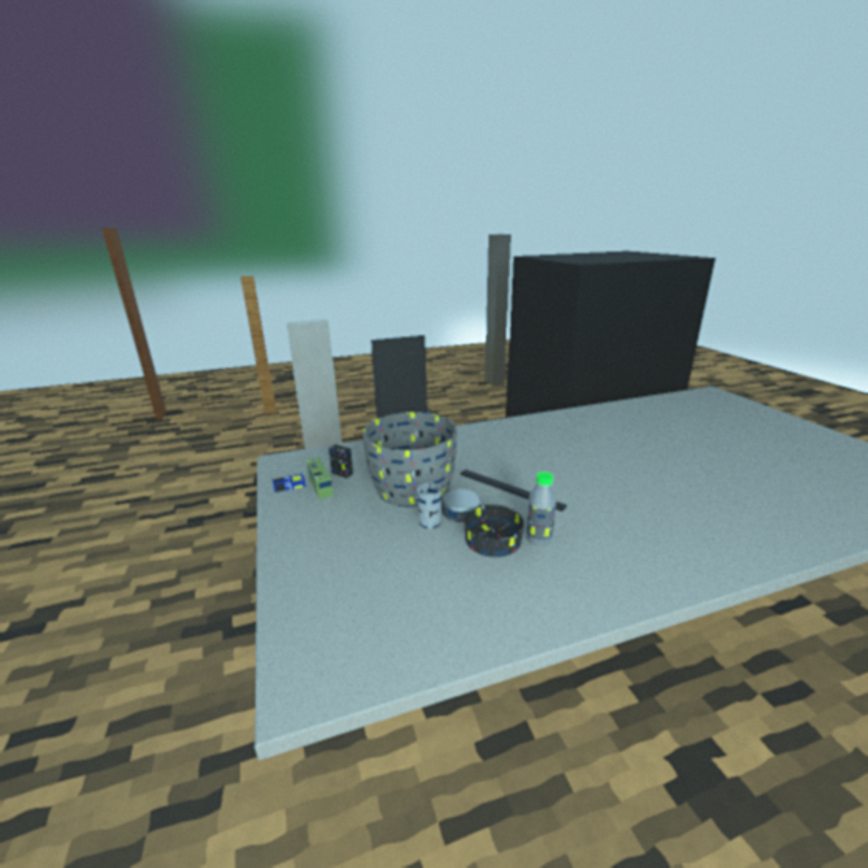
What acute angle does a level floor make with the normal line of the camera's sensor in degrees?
~25°
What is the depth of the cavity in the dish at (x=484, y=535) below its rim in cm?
~3.7 cm
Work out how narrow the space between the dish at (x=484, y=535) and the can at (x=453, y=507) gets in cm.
~1.4 cm
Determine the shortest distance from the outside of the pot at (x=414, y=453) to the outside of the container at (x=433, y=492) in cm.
~2.1 cm
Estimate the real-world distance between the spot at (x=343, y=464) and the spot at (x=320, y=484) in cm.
~10.1 cm
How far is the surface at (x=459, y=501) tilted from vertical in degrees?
~88°
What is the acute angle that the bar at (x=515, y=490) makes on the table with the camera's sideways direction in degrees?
~38°
